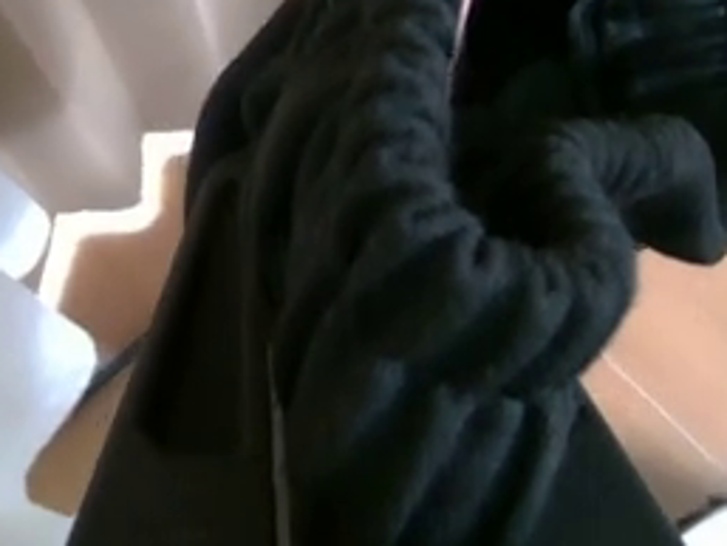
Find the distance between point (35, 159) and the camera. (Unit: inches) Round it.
42 in
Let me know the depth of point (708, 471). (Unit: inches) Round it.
50 in
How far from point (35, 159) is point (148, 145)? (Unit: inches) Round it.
11 in
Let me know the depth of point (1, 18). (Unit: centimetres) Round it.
82 cm
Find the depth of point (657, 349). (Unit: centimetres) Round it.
133 cm
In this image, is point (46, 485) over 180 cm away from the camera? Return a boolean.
False
